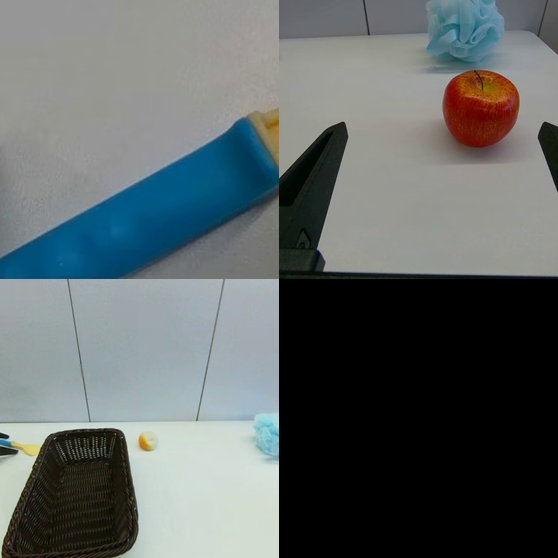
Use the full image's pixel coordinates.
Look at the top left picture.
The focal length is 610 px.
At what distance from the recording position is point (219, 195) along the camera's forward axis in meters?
0.11

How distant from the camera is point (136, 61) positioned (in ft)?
0.39

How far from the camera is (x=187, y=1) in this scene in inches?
4.72

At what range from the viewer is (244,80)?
0.12m

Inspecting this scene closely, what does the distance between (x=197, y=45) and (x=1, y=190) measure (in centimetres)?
4.6

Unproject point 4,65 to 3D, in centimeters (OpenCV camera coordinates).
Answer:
(-2.6, -1.4, 12.0)

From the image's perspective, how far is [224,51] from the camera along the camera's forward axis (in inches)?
4.63

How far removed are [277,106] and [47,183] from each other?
0.05 meters

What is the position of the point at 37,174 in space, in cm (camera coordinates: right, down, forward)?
(-1.9, 0.7, 11.5)

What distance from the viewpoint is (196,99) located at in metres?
0.12

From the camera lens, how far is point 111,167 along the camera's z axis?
115 millimetres

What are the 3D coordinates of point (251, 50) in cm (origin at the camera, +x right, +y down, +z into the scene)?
(2.2, -1.7, 11.7)

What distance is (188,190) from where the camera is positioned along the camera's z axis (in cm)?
10.9

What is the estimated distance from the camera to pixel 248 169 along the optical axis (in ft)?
0.36
